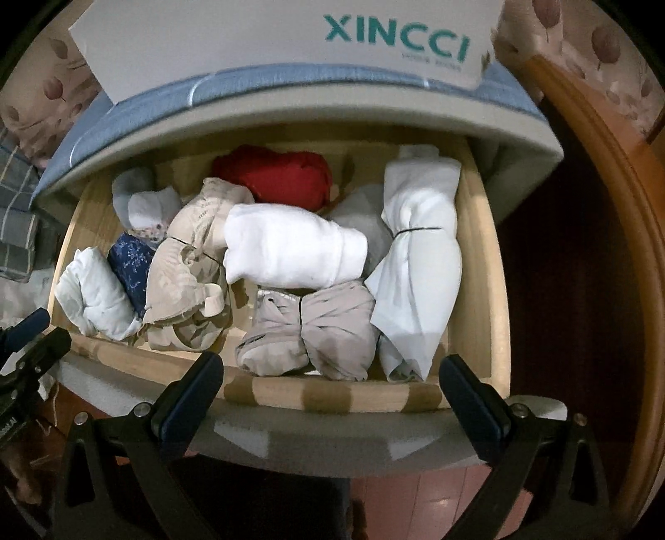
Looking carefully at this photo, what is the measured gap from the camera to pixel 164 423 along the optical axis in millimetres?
59

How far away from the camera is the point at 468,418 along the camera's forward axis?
75 millimetres

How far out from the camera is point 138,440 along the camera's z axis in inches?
1.84

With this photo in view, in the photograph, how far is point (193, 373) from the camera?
0.09 m

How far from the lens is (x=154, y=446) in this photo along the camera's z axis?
4.7 cm

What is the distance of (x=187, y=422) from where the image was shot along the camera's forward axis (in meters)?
0.07

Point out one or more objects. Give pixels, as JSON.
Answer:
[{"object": "white box", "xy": [249, 42]}]
